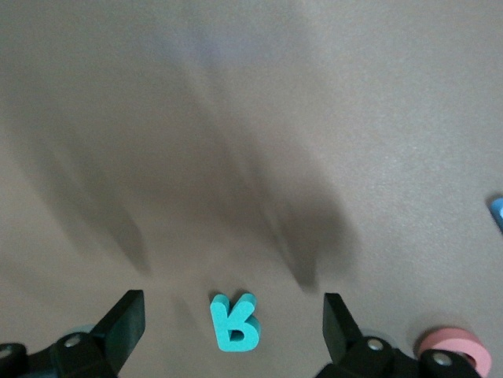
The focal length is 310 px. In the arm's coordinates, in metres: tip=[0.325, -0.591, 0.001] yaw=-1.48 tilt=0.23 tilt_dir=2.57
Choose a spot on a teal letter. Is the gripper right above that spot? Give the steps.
Teal letter: at (234, 323)
Going straight down, the gripper lands at: (236, 301)
Error right in the image ≈ -0.001 m
Error up in the image ≈ -0.014 m
Image right, in the arm's axes = (cos(yaw), sin(yaw)) = (cos(-1.48), sin(-1.48)) = (0.091, -0.996)
Image up, in the arm's axes = (-sin(yaw), cos(yaw)) = (0.996, 0.091)
Move = error right × image right + error up × image up = -0.001 × (0.091, -0.996) + (-0.014) × (0.996, 0.091) = (-0.014, 0.000) m
Goal = tip + move = (0.325, -0.591) + (-0.014, 0.000) = (0.311, -0.591) m
Distance to move = √((-0.014)² + 0.000²) = 0.014 m
Lined up (within 0.02 m)? 0.014 < 0.02, so yes
